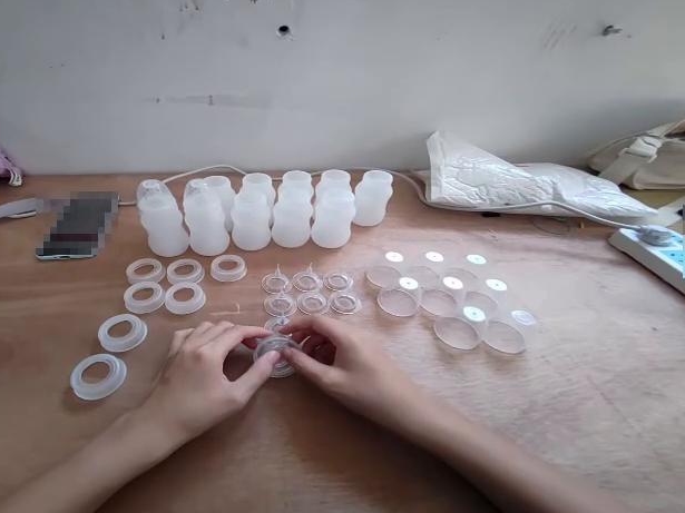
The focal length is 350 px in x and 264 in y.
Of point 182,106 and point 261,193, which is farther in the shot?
point 182,106

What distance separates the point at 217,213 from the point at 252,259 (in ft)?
0.311

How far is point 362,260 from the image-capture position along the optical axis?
0.479m

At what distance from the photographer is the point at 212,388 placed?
0.285 metres

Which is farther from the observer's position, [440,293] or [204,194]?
[440,293]

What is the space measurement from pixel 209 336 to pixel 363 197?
303mm

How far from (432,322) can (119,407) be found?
31.9cm

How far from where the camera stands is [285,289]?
0.425 metres

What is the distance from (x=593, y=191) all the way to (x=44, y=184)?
2.893 ft

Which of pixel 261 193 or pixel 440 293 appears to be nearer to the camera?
pixel 261 193

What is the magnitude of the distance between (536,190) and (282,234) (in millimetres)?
369

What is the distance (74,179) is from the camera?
0.532 meters

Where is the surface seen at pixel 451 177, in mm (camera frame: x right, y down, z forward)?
(157, -155, 543)

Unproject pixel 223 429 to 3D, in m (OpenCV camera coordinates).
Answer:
(-0.100, 0.185, 0.316)

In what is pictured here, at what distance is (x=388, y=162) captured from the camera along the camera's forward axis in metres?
0.658

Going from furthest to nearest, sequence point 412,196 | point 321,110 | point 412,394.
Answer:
1. point 412,196
2. point 321,110
3. point 412,394

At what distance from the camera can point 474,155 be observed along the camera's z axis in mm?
560

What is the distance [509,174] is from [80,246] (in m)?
0.618

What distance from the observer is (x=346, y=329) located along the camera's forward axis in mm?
325

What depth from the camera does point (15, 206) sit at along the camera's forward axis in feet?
1.428

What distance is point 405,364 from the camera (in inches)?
15.15

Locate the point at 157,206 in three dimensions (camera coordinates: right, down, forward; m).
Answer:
(-0.210, -0.071, 0.367)

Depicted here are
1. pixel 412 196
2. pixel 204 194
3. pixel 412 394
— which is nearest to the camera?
pixel 412 394
